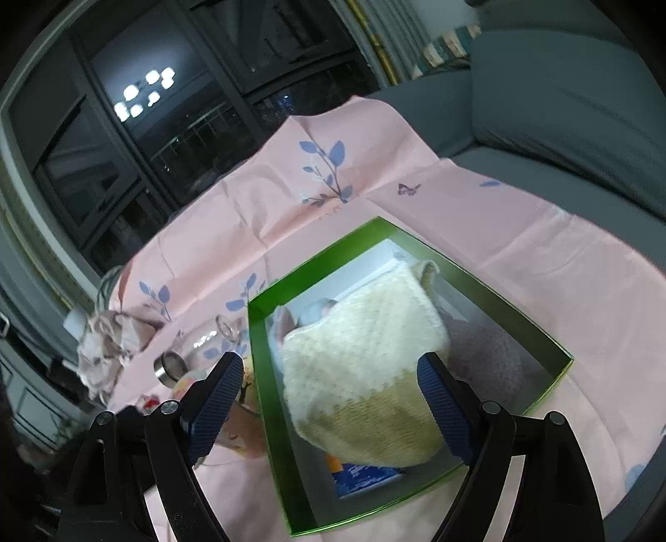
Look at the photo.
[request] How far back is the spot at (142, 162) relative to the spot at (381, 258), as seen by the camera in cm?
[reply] about 54.9 cm
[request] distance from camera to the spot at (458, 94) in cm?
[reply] about 49.6 cm
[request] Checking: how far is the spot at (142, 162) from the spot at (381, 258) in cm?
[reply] about 122.5 cm
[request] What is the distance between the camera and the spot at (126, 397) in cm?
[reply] about 42.0 cm
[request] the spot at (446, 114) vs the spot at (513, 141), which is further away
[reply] the spot at (446, 114)
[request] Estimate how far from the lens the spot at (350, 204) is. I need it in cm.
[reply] about 53.0 cm
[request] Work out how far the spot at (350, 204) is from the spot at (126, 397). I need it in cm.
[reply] about 69.2 cm
